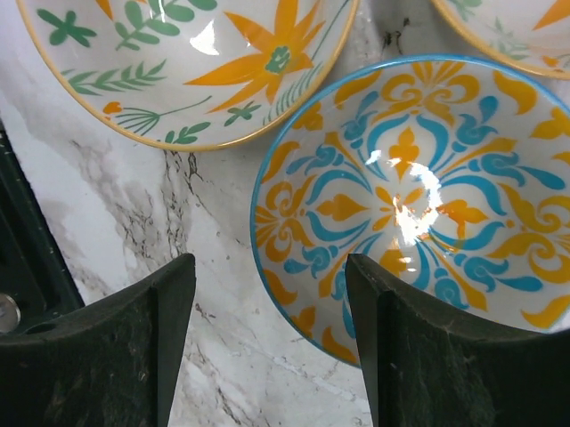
How far back from the lens is the spot at [249, 188] in mm?
Answer:
approx. 184 millimeters
Which of the spot at [193, 212] or the spot at [310, 287] is the shorter distance from the camera?
Answer:
the spot at [310, 287]
If you measured from the camera, would the spot at [207, 291] or the spot at [359, 222] be closer?
Answer:
the spot at [359, 222]
Depth reading at the spot at [338, 184] in mm?
Answer:
approx. 166 millimeters
Estimate depth: the spot at [391, 207]. Report lengths in mm.
Answer:
approx. 168 millimeters
Distance between the spot at [207, 291] and the spot at [359, 222] please
Report lengths in mm.
Answer:
approx. 97 millimeters
